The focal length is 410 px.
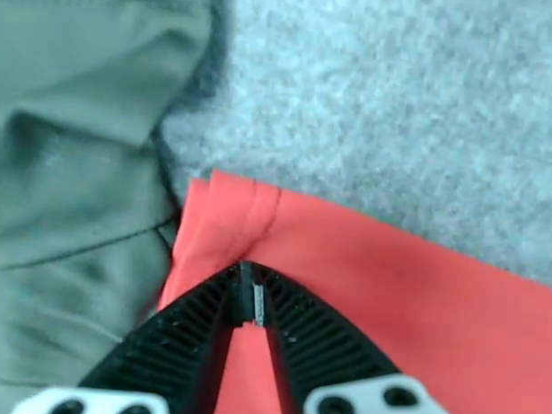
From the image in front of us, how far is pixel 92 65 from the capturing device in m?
0.10

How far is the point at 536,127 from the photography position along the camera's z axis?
11.5cm

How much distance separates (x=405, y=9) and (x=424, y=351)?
10.0 centimetres

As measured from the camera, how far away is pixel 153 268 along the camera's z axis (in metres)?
0.12

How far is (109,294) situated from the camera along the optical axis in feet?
0.39

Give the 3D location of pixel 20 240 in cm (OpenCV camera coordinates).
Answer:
(-7.1, 0.9, 11.2)

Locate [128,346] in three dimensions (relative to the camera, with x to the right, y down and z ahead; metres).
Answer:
(-0.032, 0.031, 0.089)

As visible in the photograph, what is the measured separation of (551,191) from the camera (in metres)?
0.12

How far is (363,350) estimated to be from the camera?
8.9 cm

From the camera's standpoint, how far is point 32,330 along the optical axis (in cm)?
11.9

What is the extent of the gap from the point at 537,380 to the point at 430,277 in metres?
0.05

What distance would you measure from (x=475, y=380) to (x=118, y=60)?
0.468 ft

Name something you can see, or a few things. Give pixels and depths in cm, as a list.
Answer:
- grey-green shirt (71, 155): 10.7 cm

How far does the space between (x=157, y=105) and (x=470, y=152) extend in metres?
0.09

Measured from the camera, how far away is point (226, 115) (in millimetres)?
109
